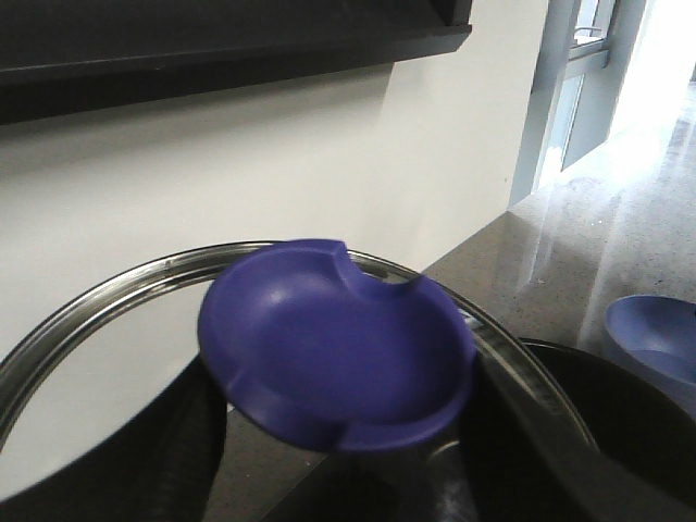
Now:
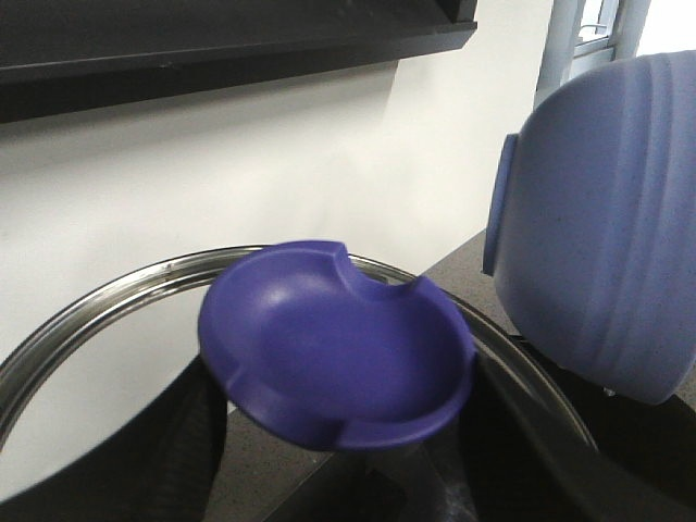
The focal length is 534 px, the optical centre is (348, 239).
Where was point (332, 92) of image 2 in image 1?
[327, 95]
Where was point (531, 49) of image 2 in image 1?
[525, 52]
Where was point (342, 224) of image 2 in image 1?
[336, 225]
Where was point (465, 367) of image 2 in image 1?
on the gripper
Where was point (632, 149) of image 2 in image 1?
moved
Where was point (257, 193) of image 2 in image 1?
[251, 194]
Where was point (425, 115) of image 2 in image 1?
[420, 118]
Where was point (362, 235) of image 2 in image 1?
[357, 236]
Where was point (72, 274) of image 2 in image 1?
[65, 276]
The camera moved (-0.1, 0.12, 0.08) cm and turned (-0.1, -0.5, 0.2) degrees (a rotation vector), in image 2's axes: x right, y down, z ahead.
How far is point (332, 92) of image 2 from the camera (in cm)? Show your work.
In image 1: (327, 95)
Lens distortion: small
Corrected for the turn = (327, 95) rotated by (0.1, 0.5, -0.2) degrees = (331, 94)
Parallax in y = 94 − 92 = 2 px, too small to triangulate
Estimated depth ≈ 46.2 cm
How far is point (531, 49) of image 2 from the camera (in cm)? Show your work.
In image 1: (525, 52)
Lens distortion: small
Corrected for the turn = (525, 52) rotated by (0.1, 0.5, -0.2) degrees = (530, 50)
Parallax in x = 530 − 531 = -1 px, too small to triangulate
Estimated depth ≈ 75.4 cm
